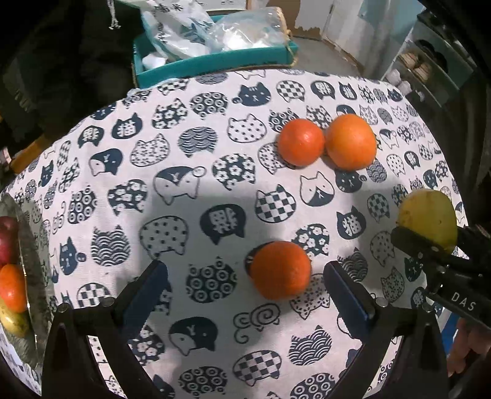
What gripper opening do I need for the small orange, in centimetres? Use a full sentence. The breadth of the small orange is about 4.1 cm.
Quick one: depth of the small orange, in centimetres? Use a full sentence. From the lens, the small orange is about 11.4 cm away.
